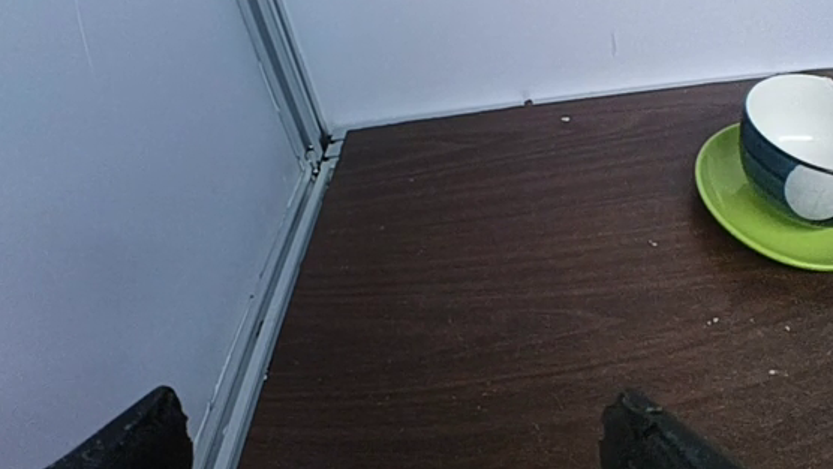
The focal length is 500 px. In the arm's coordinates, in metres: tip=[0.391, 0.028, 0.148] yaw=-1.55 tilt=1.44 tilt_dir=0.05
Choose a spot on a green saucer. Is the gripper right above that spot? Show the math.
Green saucer: pixel (788, 241)
Where the gripper would land: below the picture
Error right in the picture: about 0.214 m
Error up in the picture: about 0.125 m
Picture right, in the arm's axes = (cos(yaw), sin(yaw)) = (cos(-1.55), sin(-1.55)) = (0.021, -1.000)
Picture up, in the arm's axes = (-sin(yaw), cos(yaw)) = (1.000, 0.021)
Move = error right * picture right + error up * picture up = 0.214 * (0.021, -1.000) + 0.125 * (1.000, 0.021) = (0.129, -0.211) m
Target = tip + move = (0.391, 0.028) + (0.129, -0.211) = (0.520, -0.183) m
Length of the move = sqrt(0.129^2 + (-0.211)^2) = 0.247 m
Lined up (within 0.02 m)? 0.247 >= 0.02, so no
